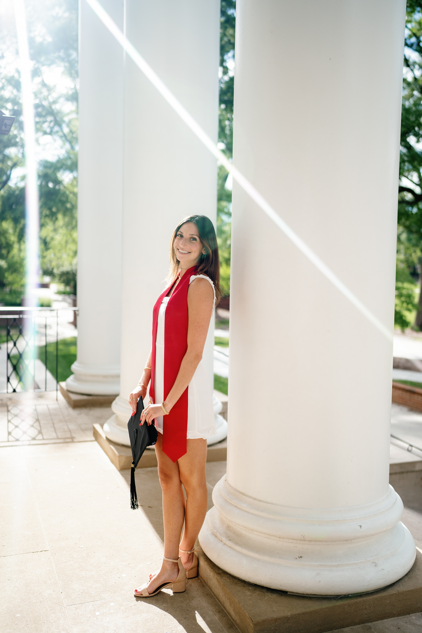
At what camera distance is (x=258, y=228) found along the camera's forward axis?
348 centimetres

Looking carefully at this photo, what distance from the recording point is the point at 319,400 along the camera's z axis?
3.36 meters

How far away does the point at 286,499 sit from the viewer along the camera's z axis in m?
3.42

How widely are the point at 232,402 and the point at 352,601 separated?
1.40 metres

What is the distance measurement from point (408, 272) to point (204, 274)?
17.1 metres

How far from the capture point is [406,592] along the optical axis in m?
3.36

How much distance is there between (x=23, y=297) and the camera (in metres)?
26.3

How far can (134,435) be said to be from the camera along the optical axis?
3.66 meters

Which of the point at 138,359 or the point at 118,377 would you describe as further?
the point at 118,377

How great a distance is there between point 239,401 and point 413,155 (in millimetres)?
11493

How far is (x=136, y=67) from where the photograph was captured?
20.0 ft

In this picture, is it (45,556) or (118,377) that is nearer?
(45,556)

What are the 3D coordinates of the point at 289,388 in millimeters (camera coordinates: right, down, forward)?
(487, 450, 3404)

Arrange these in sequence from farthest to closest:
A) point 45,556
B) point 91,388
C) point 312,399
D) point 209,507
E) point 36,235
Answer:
1. point 36,235
2. point 91,388
3. point 209,507
4. point 45,556
5. point 312,399

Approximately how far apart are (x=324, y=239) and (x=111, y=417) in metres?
5.76

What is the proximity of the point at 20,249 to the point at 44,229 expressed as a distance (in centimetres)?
165

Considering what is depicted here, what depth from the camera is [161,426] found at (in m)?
3.62

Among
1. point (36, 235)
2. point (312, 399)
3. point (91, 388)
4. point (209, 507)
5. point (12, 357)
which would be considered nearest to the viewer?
point (312, 399)

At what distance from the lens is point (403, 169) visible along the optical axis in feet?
45.4

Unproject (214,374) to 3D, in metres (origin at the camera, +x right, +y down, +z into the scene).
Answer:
(0.09, 1.57, 14.82)

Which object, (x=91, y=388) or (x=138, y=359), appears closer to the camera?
(x=138, y=359)

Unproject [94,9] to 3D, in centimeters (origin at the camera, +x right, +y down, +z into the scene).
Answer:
(-192, -507, 905)

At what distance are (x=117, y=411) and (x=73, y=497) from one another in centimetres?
157
